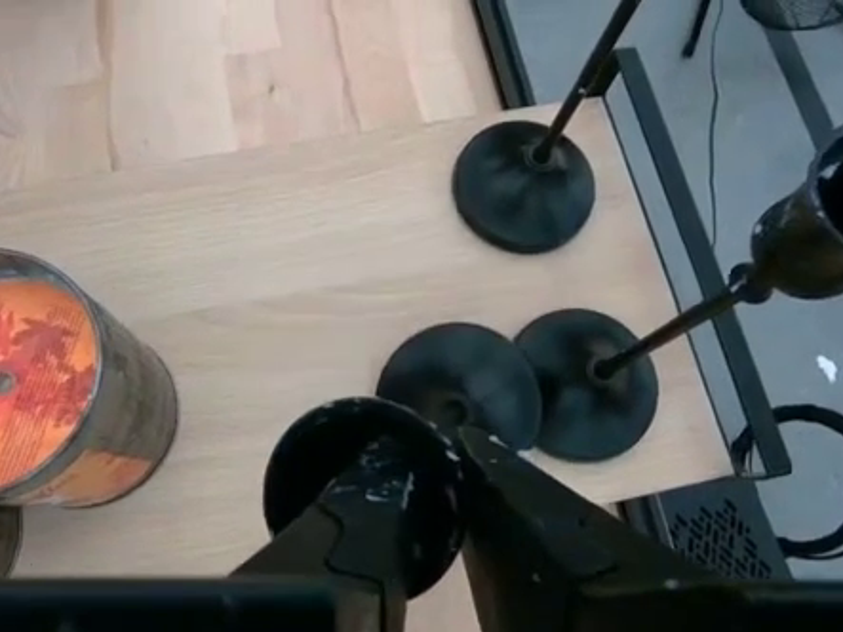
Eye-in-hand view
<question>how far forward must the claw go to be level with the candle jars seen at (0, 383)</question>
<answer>Still 8 cm.</answer>
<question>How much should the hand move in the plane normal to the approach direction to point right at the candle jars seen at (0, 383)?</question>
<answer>To line the gripper up with the candle jars seen at (0, 383) in its own frame, it should move 12 cm to the left and 2 cm down.</answer>
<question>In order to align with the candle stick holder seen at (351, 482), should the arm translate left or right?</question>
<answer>It's left for the candle stick holder seen at (351, 482).</answer>
